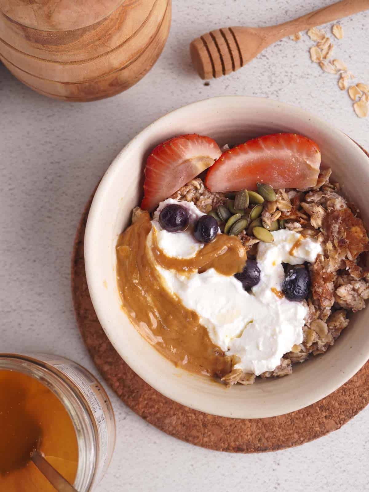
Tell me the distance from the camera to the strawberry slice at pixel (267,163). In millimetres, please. 339 mm
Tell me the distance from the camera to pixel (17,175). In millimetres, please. 376 mm
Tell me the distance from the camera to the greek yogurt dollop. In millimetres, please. 331 mm
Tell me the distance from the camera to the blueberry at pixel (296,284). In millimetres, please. 326 mm
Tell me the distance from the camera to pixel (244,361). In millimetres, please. 333 mm
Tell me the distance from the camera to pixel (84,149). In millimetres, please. 376 mm
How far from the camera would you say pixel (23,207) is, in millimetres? 377 mm
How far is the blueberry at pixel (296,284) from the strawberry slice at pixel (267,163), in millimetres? 56 mm
